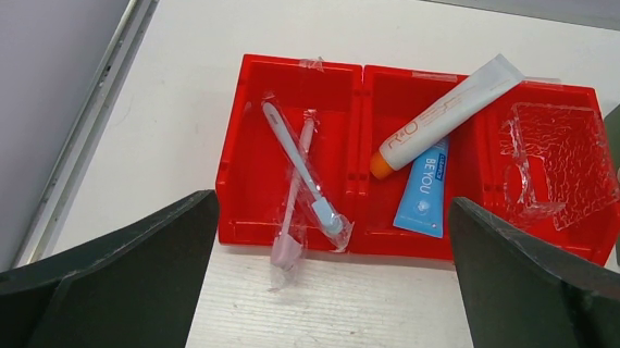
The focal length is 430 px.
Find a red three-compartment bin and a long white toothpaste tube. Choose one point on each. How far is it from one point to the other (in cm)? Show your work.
Red three-compartment bin: at (547, 182), depth ≈ 46.6 cm
Long white toothpaste tube: at (496, 76), depth ≈ 40.3 cm
Offset across the image ≈ 13.0 cm
Depth offset = 46.6 - 40.3 = 6.3 cm
Straight-line distance = √(offset across the image² + depth offset²) = √(13.0² + 6.3²) = 14.4 cm
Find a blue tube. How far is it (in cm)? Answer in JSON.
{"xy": [419, 214], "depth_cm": 39.7}
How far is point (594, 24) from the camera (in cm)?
60.3
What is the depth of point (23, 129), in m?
0.438
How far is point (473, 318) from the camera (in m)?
0.119
